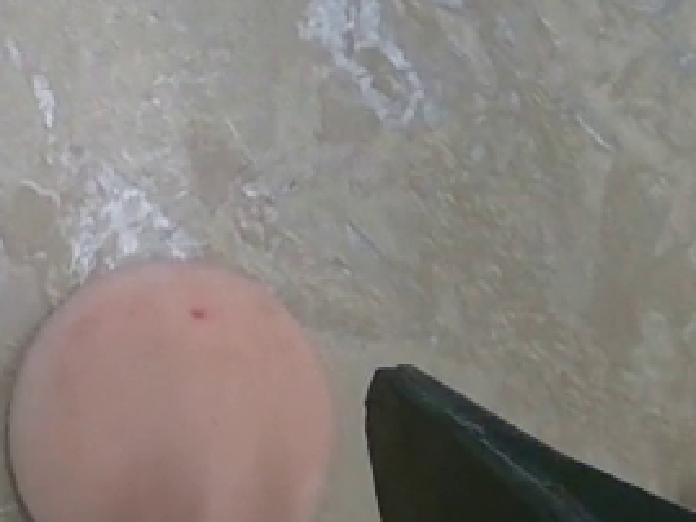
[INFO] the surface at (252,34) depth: 21.8 cm.
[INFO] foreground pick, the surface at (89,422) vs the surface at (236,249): The surface at (89,422).
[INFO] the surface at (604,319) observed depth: 24.5 cm.
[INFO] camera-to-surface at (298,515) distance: 20.0 cm.
